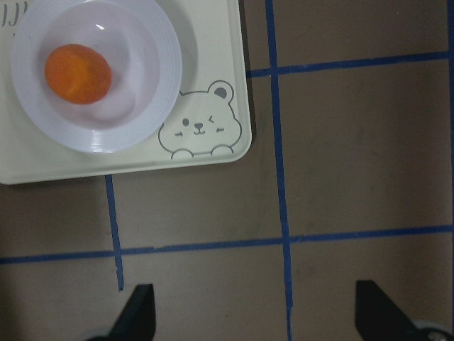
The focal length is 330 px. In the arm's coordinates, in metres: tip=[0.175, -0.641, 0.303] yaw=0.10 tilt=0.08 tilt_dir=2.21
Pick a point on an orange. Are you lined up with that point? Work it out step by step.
Orange: at (78, 74)
Spot straight below the gripper: (246, 202)
Gap right in the picture ≈ -0.197 m
Gap up in the picture ≈ 0.167 m
Picture right, in the arm's axes = (cos(yaw), sin(yaw)) = (cos(0.10), sin(0.10)) = (0.995, 0.100)
Picture up, in the arm's axes = (-sin(yaw), cos(yaw)) = (-0.100, 0.995)
Move = gap right × picture right + gap up × picture up = -0.197 × (0.995, 0.100) + 0.167 × (-0.100, 0.995) = (-0.213, 0.146) m
Goal = tip + move = (0.175, -0.641) + (-0.213, 0.146) = (-0.038, -0.495) m
Length of the move = √((-0.213)² + 0.146²) = 0.258 m
Lined up (within 0.02 m)? 0.258 ≥ 0.02, so no
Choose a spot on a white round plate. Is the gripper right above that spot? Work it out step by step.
White round plate: at (133, 33)
Spot straight below the gripper: (246, 202)
Gap right in the picture ≈ -0.147 m
Gap up in the picture ≈ 0.233 m
Picture right, in the arm's axes = (cos(yaw), sin(yaw)) = (cos(0.10), sin(0.10)) = (0.995, 0.100)
Picture up, in the arm's axes = (-sin(yaw), cos(yaw)) = (-0.100, 0.995)
Move = gap right × picture right + gap up × picture up = -0.147 × (0.995, 0.100) + 0.233 × (-0.100, 0.995) = (-0.170, 0.217) m
Goal = tip + move = (0.175, -0.641) + (-0.170, 0.217) = (0.005, -0.424) m
Length of the move = √((-0.170)² + 0.217²) = 0.276 m
Lined up (within 0.02 m)? 0.276 ≥ 0.02, so no
